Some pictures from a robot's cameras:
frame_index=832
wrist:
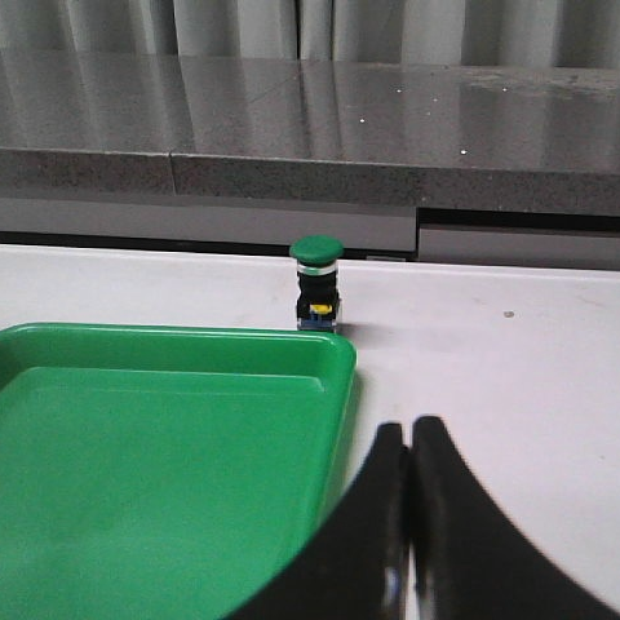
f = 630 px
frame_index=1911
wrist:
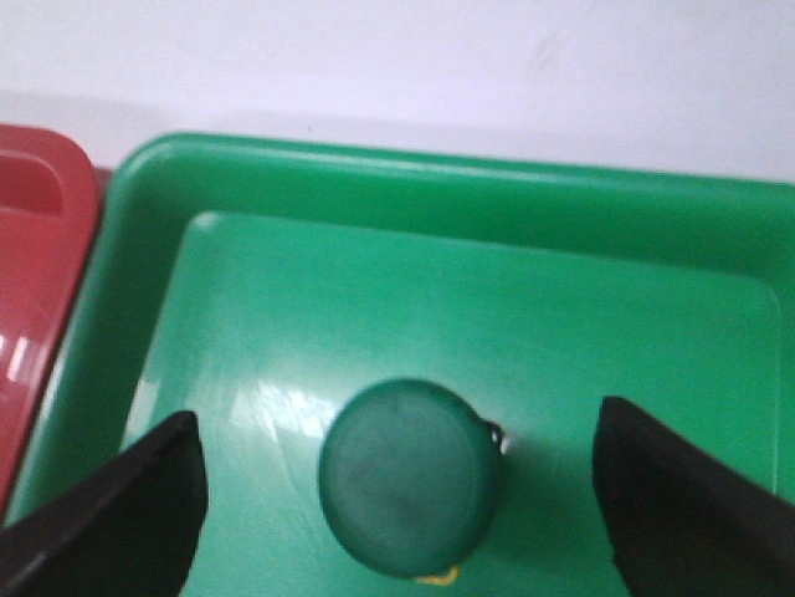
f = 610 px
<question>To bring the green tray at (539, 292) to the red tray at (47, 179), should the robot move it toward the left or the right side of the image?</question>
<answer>Left.</answer>
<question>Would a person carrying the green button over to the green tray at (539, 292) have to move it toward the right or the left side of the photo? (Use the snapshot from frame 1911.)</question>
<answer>Right.</answer>
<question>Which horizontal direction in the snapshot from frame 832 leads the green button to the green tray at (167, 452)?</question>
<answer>Left.</answer>
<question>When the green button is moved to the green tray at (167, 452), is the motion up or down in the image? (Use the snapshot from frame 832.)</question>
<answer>Down.</answer>
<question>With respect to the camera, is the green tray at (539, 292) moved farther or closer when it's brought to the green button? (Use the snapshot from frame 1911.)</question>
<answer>Closer.</answer>
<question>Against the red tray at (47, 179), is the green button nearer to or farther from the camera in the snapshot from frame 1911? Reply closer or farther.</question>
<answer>Closer.</answer>
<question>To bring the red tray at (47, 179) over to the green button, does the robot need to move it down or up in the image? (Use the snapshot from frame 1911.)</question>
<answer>Down.</answer>
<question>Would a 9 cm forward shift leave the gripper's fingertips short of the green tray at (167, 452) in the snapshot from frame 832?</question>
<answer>Yes.</answer>
